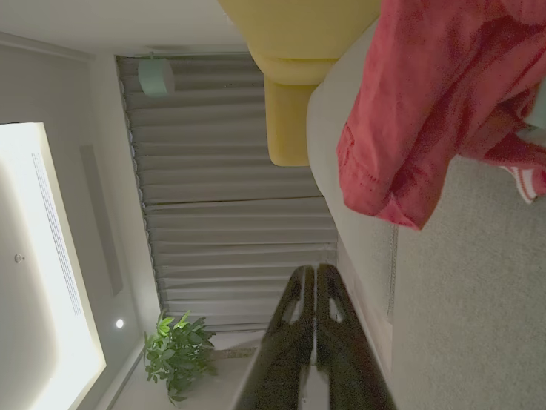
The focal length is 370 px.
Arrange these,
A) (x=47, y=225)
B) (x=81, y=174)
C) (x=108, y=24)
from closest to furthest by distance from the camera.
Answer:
(x=108, y=24) < (x=47, y=225) < (x=81, y=174)

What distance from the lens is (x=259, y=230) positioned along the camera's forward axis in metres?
3.862

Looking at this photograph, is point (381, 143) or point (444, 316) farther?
point (444, 316)

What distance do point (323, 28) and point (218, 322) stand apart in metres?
3.746

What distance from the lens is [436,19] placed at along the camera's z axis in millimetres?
130

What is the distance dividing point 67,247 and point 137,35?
5.622ft

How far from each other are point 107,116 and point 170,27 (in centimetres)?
154.6

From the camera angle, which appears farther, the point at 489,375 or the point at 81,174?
the point at 81,174

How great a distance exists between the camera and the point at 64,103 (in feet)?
10.543

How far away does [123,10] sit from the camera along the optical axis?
201.2 centimetres

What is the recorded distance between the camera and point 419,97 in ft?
0.444

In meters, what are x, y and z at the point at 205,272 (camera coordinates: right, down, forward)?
(-0.726, 0.736, 4.013)

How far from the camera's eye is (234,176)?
147.30 inches

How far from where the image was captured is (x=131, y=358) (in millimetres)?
3963

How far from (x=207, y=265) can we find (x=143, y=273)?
67.4 centimetres

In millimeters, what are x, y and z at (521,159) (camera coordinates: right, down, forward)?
(102, -19, 142)

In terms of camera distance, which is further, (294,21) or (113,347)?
(113,347)

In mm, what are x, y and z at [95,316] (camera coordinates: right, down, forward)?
(-1631, 1028, 3438)

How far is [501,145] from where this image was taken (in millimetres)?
154

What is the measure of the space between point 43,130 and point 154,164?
3.324 ft

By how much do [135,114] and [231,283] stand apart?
1.915 m

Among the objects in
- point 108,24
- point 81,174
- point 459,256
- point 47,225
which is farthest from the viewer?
point 81,174

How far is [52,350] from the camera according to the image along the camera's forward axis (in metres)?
2.932
